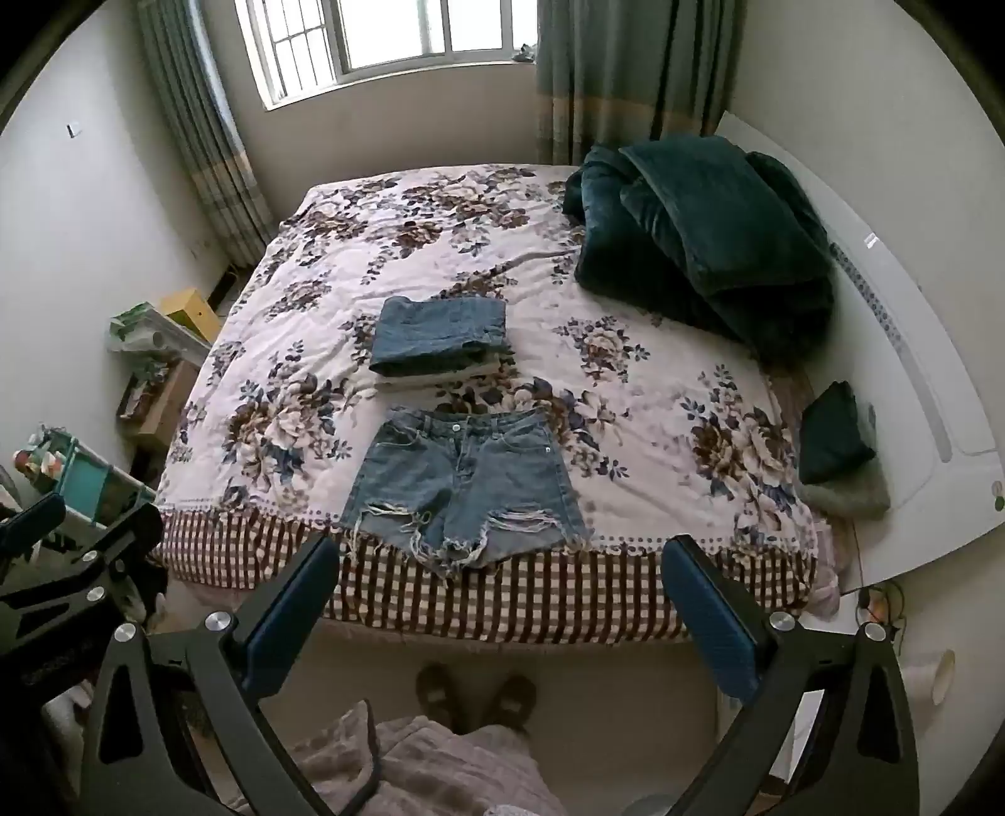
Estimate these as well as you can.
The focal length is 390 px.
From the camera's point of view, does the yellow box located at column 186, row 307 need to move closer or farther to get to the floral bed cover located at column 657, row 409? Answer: Closer
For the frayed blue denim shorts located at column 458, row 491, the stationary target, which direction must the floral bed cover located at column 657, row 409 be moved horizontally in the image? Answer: Left
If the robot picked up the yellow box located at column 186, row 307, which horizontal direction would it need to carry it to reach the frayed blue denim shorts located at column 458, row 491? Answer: Right
